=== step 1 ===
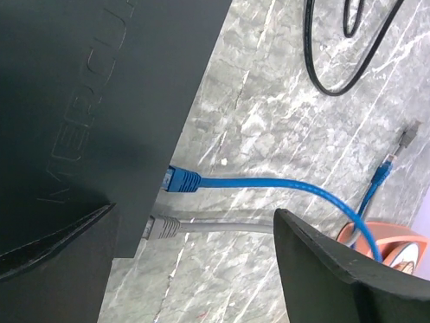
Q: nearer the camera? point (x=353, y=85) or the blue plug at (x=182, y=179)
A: blue plug at (x=182, y=179)
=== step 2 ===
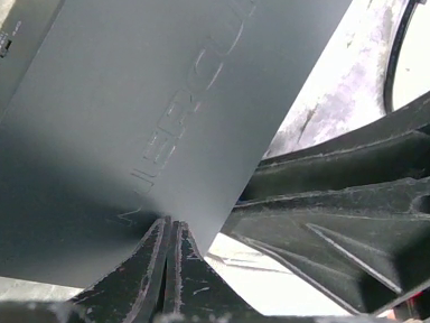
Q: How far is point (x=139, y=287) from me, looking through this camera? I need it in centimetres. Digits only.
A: 8.6
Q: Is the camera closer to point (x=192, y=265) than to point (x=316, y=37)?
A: Yes
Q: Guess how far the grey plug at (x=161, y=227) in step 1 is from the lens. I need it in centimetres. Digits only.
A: 18.7
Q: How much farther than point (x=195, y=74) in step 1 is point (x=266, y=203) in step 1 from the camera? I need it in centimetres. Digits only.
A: 12.2
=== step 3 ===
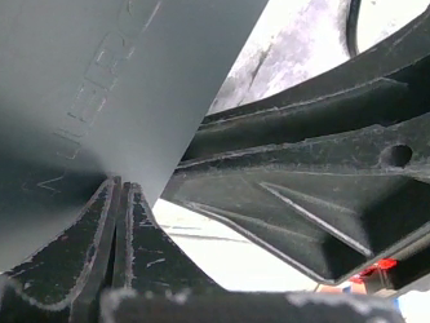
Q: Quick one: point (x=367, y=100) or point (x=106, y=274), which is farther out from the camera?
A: point (x=367, y=100)
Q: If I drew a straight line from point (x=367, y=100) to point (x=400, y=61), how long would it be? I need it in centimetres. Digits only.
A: 1.6
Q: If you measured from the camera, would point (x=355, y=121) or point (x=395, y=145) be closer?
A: point (x=395, y=145)
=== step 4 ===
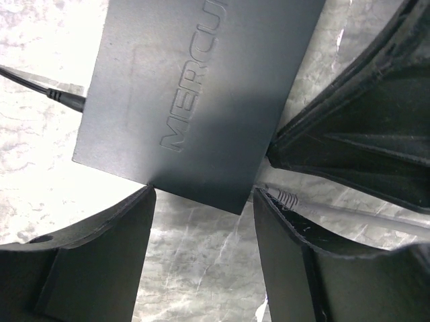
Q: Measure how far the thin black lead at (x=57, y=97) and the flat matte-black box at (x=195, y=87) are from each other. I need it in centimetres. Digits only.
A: 8.8
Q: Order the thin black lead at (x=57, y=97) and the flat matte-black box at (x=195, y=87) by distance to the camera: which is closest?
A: flat matte-black box
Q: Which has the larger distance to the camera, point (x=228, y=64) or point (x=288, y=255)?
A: point (x=228, y=64)
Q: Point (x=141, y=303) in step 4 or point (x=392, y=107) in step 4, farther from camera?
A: point (x=141, y=303) in step 4
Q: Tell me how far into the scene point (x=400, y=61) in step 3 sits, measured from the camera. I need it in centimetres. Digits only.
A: 17.4
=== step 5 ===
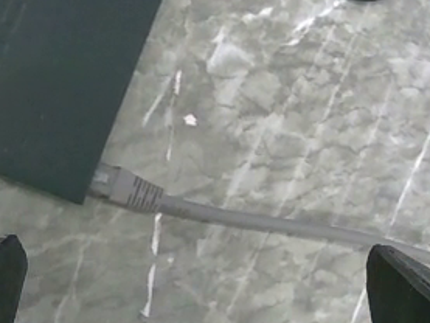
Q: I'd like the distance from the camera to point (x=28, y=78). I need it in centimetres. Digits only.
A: 20.4
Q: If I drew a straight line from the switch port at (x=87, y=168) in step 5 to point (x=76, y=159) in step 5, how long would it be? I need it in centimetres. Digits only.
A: 0.5
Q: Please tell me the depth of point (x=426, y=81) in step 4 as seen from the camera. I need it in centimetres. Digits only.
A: 8.7
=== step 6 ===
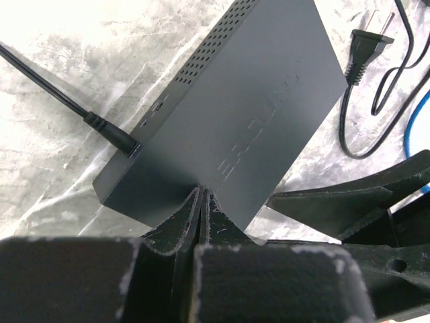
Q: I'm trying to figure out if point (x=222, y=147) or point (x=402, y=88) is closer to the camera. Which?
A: point (x=222, y=147)
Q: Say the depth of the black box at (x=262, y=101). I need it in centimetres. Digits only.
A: 15.4
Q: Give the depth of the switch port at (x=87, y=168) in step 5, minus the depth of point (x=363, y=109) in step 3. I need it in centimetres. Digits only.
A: 3.4
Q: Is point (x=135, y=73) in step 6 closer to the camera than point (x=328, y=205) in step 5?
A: Yes
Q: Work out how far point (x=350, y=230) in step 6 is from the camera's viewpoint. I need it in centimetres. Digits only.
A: 21.6
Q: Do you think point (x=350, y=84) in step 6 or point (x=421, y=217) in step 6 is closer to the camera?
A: point (x=421, y=217) in step 6
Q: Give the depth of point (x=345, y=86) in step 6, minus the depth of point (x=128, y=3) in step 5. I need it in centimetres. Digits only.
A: -3.1
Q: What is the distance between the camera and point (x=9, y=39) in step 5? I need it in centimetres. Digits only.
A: 20.0
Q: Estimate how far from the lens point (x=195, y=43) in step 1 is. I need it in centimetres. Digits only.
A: 15.4
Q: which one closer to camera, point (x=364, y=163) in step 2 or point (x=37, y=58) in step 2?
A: point (x=37, y=58) in step 2
